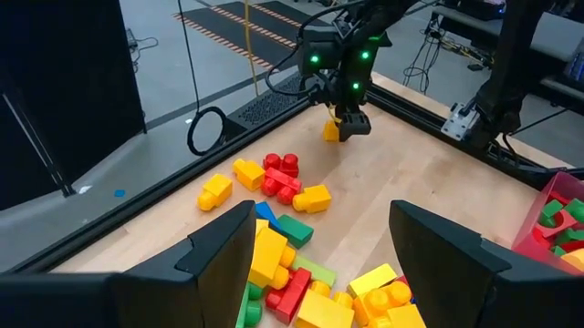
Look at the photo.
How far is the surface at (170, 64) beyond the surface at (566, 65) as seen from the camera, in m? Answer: approx. 1.37 m
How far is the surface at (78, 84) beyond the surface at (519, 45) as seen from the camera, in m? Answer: approx. 0.70 m
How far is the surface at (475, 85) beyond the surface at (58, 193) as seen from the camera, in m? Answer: approx. 1.58 m
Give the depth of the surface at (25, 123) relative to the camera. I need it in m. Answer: approx. 1.09 m
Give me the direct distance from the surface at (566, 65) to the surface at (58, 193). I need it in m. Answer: approx. 2.02 m
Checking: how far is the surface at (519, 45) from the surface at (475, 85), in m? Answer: approx. 2.83 m
